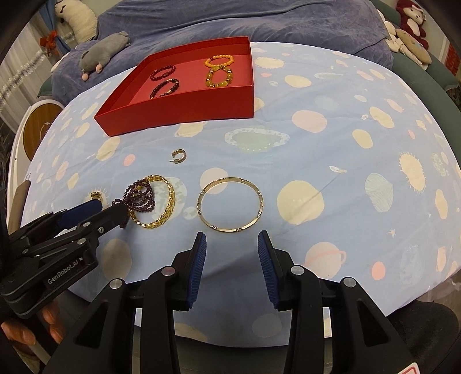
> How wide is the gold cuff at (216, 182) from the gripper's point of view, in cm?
The gold cuff at (216, 182) is roughly 6.3 cm across.
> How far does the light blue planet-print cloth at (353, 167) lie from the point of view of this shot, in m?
The light blue planet-print cloth at (353, 167) has a depth from the camera of 0.165 m.
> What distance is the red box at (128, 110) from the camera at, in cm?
The distance between the lens and the red box at (128, 110) is 19.3 cm.
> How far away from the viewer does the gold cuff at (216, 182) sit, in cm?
From the lens, the gold cuff at (216, 182) is about 17.7 cm away.
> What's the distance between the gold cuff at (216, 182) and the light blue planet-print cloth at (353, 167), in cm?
Between the gold cuff at (216, 182) and the light blue planet-print cloth at (353, 167), the distance is 15.2 cm.
